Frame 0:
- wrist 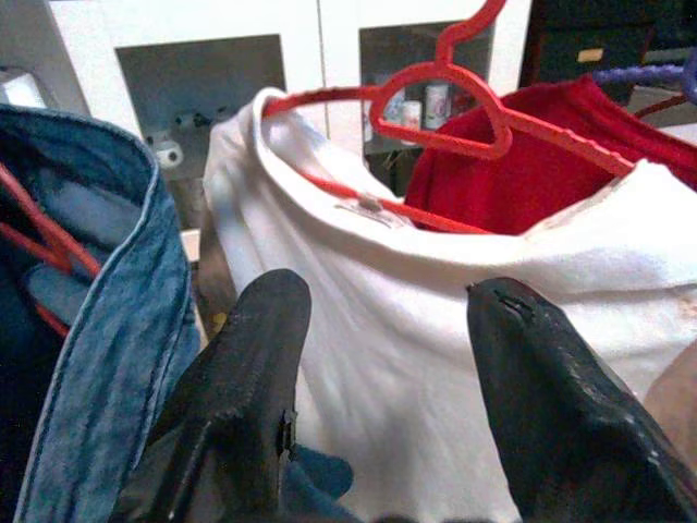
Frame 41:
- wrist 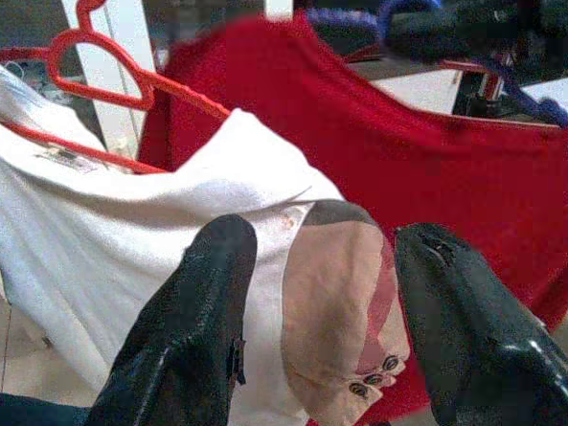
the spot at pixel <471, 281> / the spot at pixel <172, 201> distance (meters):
0.182
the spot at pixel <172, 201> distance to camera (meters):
0.222
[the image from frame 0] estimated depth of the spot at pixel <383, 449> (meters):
0.342
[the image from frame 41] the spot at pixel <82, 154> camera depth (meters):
0.278
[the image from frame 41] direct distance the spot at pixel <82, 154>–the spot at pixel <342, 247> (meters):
0.196
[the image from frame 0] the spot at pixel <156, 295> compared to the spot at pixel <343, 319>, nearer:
spot at pixel <156, 295>
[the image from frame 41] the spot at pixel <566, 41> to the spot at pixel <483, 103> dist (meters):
0.209
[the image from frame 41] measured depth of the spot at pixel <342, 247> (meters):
0.214
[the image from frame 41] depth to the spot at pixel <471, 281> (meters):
0.069
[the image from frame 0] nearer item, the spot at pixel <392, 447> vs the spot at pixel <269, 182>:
spot at pixel <269, 182>
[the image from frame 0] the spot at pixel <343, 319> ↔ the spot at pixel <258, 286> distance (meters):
0.212
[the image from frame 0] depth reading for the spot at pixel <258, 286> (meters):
0.092
